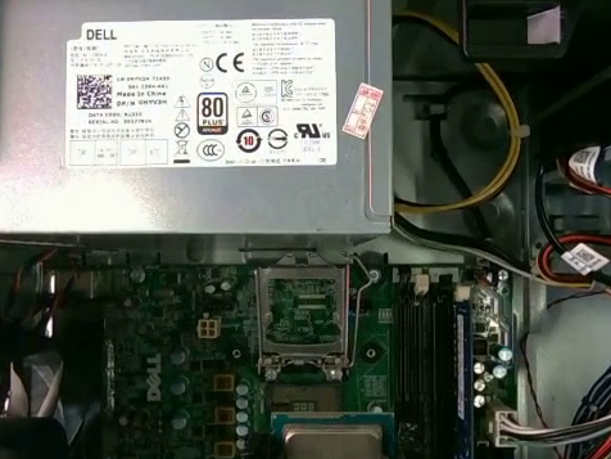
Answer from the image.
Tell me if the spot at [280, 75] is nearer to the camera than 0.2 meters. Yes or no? yes
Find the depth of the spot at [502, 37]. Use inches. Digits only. 6
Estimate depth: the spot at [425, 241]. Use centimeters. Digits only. 28
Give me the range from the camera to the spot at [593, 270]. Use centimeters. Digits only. 21
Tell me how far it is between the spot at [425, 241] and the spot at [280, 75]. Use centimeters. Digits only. 16
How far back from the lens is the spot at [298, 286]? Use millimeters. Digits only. 284
